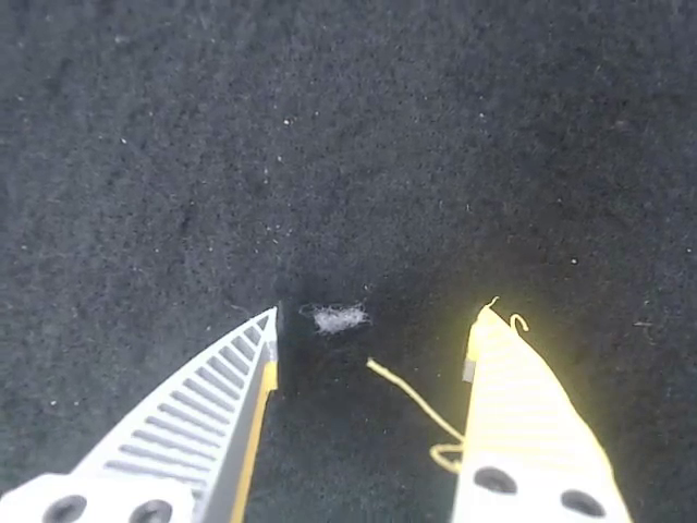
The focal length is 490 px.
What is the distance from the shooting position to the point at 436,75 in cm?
13.0

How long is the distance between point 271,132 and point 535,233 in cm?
7.6

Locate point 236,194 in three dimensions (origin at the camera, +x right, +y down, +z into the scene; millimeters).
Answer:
(-25, -16, 128)

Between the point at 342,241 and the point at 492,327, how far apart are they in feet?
0.143

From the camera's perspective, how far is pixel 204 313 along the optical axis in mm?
130

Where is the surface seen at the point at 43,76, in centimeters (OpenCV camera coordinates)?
(-7.1, -4.4, 12.1)

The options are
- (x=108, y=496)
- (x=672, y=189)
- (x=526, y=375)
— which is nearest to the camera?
(x=108, y=496)

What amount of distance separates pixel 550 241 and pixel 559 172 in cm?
1.9

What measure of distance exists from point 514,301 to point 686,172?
60 millimetres

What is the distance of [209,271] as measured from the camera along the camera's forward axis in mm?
129

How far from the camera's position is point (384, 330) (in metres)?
0.135

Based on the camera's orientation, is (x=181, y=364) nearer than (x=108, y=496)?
No

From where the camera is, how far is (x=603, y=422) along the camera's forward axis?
144 mm

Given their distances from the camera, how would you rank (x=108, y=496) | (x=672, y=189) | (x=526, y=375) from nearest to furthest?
1. (x=108, y=496)
2. (x=526, y=375)
3. (x=672, y=189)

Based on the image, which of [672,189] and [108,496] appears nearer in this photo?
[108,496]

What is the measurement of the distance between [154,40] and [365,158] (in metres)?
0.060

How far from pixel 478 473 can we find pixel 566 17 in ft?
0.384

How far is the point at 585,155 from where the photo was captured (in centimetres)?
13.5

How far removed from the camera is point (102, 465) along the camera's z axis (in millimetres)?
77

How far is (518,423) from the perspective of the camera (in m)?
0.089

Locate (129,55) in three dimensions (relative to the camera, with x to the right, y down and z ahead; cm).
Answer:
(-5.1, -4.9, 12.3)

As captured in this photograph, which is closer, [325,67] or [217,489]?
[217,489]

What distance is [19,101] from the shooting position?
0.398 feet
